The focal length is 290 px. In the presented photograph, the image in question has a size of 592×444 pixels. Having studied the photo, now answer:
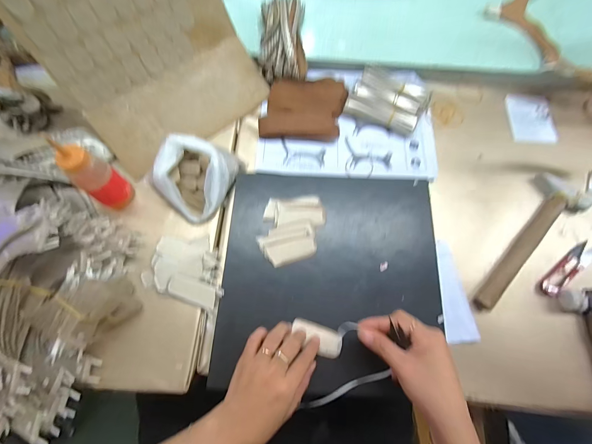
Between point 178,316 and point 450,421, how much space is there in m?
0.34

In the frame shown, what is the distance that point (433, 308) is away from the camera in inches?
15.37

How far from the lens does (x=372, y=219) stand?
1.410ft

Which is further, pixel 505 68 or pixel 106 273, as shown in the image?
pixel 505 68

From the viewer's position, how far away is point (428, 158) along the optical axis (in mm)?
490

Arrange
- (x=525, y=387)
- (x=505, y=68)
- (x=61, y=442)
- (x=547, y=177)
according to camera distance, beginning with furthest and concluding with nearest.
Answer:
(x=61, y=442), (x=505, y=68), (x=547, y=177), (x=525, y=387)

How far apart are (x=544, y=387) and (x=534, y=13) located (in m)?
0.70

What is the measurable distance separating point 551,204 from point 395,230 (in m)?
0.25

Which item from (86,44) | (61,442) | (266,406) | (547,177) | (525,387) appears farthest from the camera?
(61,442)

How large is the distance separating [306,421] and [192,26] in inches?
24.25

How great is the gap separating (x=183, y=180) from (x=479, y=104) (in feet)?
1.77

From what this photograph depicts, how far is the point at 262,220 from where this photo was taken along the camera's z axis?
1.406 ft

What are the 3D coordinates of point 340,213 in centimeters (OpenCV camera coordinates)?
(6.7, -1.2, 43.2)

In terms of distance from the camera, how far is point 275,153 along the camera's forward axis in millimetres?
493

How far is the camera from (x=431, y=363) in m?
0.29

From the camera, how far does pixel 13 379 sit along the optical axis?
29.6 centimetres

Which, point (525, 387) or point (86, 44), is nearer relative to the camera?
point (525, 387)

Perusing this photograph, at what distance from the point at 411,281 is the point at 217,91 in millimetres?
440

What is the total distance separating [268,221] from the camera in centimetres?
42.7

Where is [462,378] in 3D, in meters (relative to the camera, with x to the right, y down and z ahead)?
(0.221, 0.208, 0.385)

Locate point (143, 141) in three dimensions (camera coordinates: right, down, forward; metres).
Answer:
(-0.248, -0.131, 0.470)

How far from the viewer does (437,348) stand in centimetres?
29.1

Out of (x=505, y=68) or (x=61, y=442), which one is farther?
(x=61, y=442)
